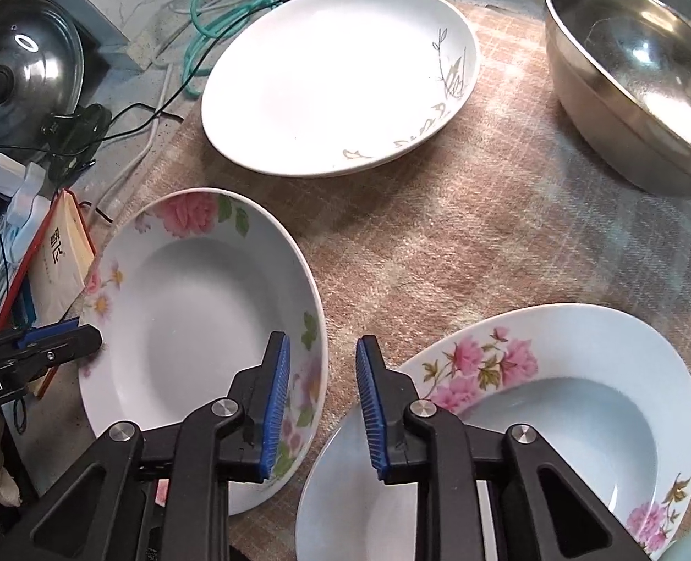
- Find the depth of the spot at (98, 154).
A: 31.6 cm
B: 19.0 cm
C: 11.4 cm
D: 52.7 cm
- A
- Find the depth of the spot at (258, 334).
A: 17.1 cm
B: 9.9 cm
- A
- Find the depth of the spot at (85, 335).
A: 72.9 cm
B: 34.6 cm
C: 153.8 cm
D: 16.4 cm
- D
